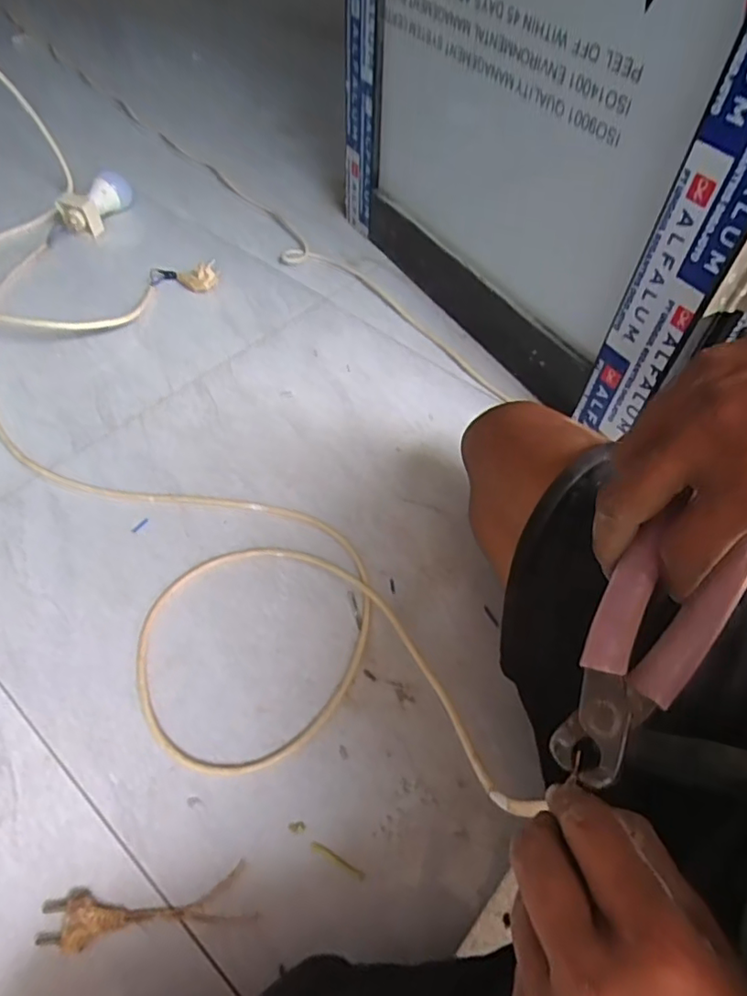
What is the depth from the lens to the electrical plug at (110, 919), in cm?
41.5
